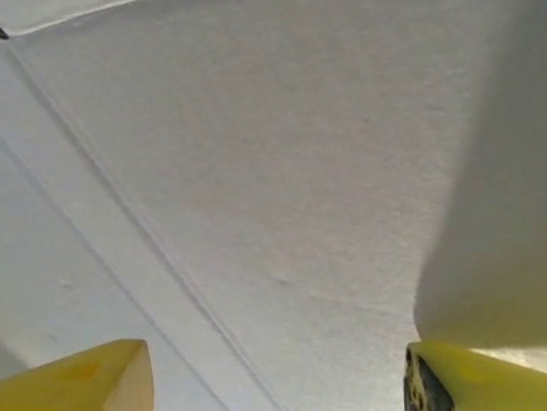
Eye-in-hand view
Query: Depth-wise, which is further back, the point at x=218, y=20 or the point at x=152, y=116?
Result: The point at x=152, y=116.
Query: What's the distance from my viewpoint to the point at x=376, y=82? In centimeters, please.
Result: 6.4cm.
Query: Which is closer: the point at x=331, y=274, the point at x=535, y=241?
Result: The point at x=535, y=241.
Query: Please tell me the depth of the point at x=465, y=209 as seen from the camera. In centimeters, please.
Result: 7.1cm.
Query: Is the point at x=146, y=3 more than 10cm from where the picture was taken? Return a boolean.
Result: False
